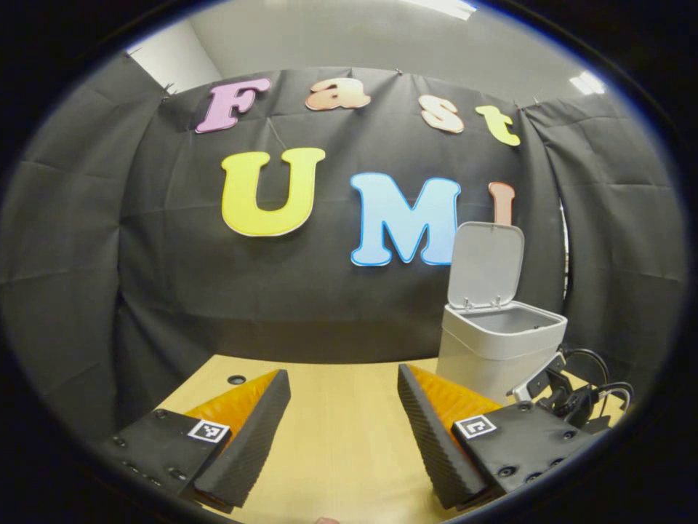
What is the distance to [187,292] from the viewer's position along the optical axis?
67.3cm

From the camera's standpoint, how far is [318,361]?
75.7 cm

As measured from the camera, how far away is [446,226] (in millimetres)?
794

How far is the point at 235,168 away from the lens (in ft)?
2.24

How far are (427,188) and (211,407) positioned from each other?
0.88m

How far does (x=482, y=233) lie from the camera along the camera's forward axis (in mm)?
491

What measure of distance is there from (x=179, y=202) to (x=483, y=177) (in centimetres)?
124.2

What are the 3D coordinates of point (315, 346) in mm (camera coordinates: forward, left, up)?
(753, 113, -334)

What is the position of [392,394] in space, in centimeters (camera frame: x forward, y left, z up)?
(56.4, -13.2, -43.1)

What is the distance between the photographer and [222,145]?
0.67 meters

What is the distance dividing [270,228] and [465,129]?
1.01m

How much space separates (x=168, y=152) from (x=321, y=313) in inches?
38.10

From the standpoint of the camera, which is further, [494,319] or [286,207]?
[286,207]

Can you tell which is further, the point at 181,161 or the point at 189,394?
the point at 181,161

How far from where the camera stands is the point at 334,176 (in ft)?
2.44

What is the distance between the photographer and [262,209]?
28.03 inches

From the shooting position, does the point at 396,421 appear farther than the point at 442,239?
No

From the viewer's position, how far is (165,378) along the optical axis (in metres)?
0.65

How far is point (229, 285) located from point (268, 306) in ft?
0.52

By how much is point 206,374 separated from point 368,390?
0.53 m

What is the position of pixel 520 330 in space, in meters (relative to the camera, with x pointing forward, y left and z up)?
(0.433, -0.424, -0.183)
